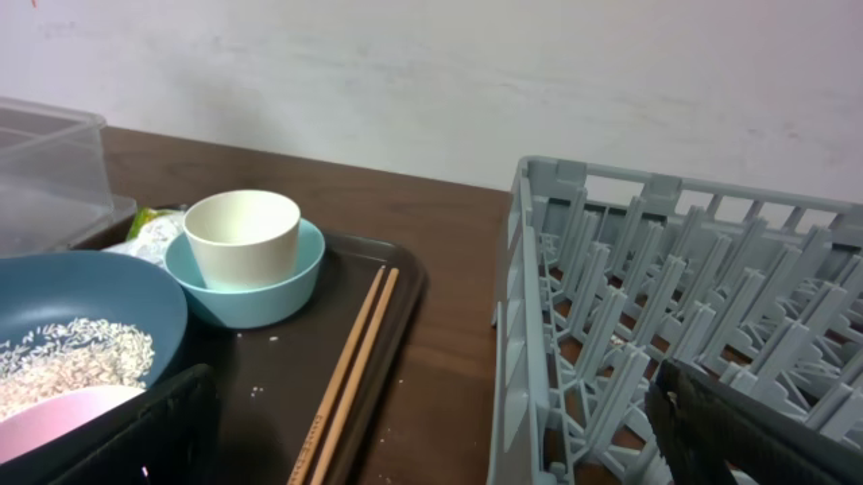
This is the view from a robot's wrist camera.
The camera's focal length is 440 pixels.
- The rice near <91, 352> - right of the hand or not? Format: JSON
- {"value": false}
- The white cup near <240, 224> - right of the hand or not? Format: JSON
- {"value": false}
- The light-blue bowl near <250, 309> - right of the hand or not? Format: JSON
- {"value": false}
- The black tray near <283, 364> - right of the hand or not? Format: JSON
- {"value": false}
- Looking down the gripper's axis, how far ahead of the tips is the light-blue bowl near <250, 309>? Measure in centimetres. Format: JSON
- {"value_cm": 18.4}
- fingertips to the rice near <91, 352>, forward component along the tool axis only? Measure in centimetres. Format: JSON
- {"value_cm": 15.8}
